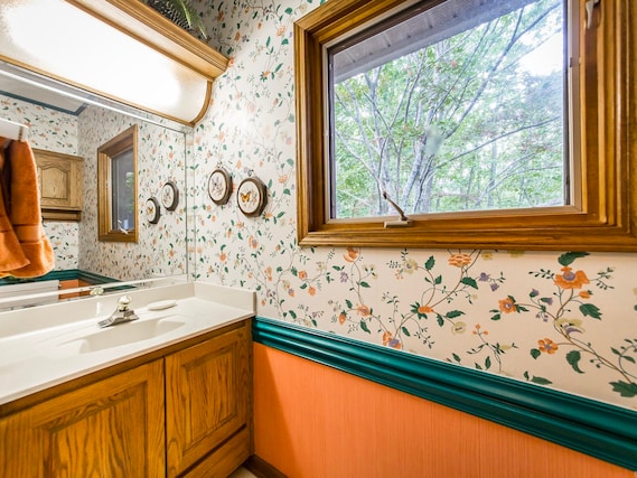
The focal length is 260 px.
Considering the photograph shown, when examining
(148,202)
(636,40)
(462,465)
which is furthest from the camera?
(148,202)

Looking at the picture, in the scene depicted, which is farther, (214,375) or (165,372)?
(214,375)

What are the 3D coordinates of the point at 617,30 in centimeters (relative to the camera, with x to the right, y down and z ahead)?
(67, -46, 61)

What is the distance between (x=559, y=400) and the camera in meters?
0.68

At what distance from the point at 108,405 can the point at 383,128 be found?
1297 millimetres

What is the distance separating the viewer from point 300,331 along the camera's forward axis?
3.66 feet

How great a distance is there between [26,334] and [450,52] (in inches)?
72.0

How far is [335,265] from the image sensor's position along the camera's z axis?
40.7 inches

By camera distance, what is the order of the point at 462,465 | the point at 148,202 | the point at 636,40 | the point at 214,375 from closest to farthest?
the point at 636,40
the point at 462,465
the point at 214,375
the point at 148,202

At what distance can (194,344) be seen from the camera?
1015 mm

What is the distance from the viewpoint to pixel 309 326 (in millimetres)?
1105

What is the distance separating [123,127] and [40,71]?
0.34m

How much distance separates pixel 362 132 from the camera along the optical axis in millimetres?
1061

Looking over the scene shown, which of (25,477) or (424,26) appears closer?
(25,477)

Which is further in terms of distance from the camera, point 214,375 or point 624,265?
point 214,375

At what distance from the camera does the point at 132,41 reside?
42.2 inches

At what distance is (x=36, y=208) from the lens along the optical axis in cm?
75

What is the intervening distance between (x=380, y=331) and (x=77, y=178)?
1.47 metres

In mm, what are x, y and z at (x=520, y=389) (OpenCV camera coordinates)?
(534, 399, 722)

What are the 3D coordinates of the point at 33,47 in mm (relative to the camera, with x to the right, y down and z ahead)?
(-1036, -694, 924)

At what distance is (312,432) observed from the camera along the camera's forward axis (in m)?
1.09

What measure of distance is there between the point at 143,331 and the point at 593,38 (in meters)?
1.78

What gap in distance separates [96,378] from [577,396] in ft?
4.22
